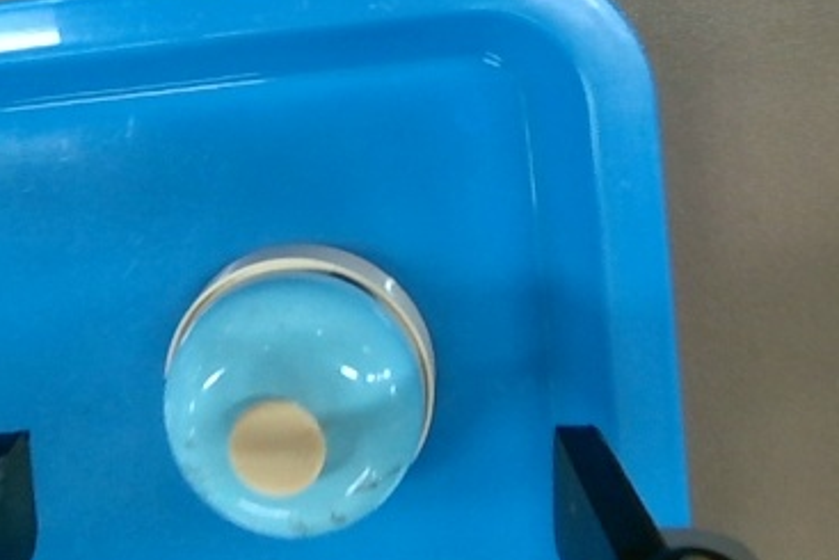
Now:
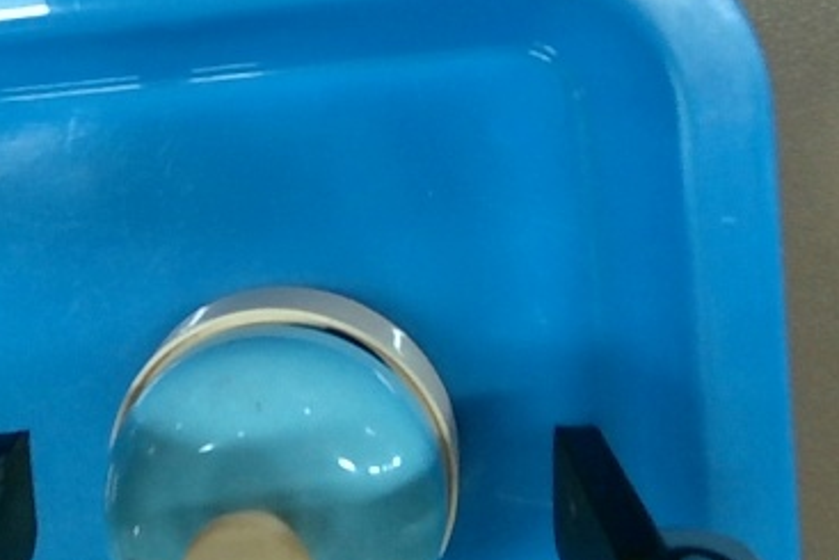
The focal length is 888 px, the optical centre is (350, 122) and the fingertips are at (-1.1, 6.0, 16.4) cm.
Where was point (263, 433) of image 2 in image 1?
[285, 349]
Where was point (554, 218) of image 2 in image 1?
[504, 188]
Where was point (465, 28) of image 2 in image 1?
[432, 43]
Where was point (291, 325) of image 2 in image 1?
[304, 271]
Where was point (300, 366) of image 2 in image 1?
[312, 301]
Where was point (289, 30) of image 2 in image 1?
[296, 48]
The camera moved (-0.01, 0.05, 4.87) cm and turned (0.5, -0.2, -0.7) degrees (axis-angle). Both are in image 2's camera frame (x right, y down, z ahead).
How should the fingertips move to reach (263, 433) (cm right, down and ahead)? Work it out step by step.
In image 1: (285, 349)
Lens distortion: small
Corrected for the turn = (285, 349) rotated by (-0.5, 0.2, 0.7) degrees = (285, 356)
Disparity in y = 356 - 433 = -77 px
Pixels from centre = 356 - 122 = 234 px
Depth = (focal length * move down - pixels from centre * move ahead) / disparity = (888 * 0.05 - 234 * 4.87) / (-77) = (44.4 - 1139.58) / (-77) = -1095.18 / (-77) = 14.2 cm
Right of the camera = (x - centre x) * depth / focal length = (263 - 350) * 14.2 / 888 = -1.4 cm
Down from the camera = (y - centre y) * depth / focal length = (433 - 122) * 14.2 / 888 = 5.0 cm
Offset = (right, down, depth) - fingertips = (-1.4, 5.0, 14.2) - (-1.1, 6.0, 16.4) = (-0.3, -1.0, -2.2) cm
Is that point where the fingertips would close? maybe
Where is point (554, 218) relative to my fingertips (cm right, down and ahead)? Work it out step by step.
In image 1: (504, 188)
Lens distortion: small
Corrected for the turn = (504, 188) rotated by (-0.5, 0.2, 0.7) degrees = (506, 198)
Disparity in x = 506 - 554 = -48 px
Pixels from centre = 506 - 350 = 156 px
Depth = (focal length * move right - pixels from centre * move ahead) / disparity = (888 * (-0.01) - 156 * 4.87) / (-48) = (-8.88 - 759.72) / (-48) = -768.6 / (-48) = 16.0 cm
Right of the camera = (x - centre x) * depth / focal length = (554 - 350) * 16.0 / 888 = 3.7 cm
Down from the camera = (y - centre y) * depth / focal length = (218 - 122) * 16.0 / 888 = 1.7 cm
Offset = (right, down, depth) - fingertips = (3.7, 1.7, 16.0) - (-1.1, 6.0, 16.4) = (4.8, -4.3, -0.4) cm
Is that point where the fingertips would close? no
